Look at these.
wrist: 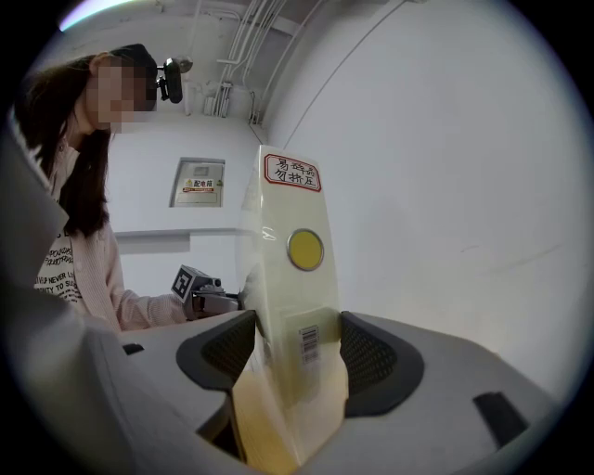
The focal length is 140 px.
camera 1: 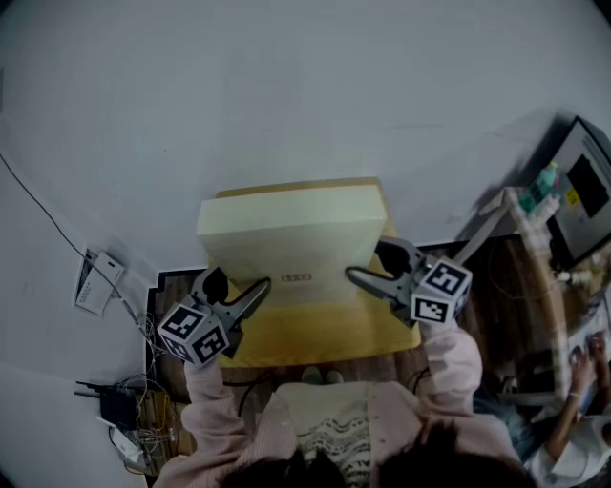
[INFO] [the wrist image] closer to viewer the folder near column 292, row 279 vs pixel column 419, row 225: The folder near column 292, row 279.
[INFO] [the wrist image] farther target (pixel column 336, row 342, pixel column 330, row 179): Pixel column 330, row 179.
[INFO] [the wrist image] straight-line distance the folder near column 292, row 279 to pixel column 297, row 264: 9 millimetres.
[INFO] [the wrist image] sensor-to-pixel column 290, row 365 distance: 73 millimetres.
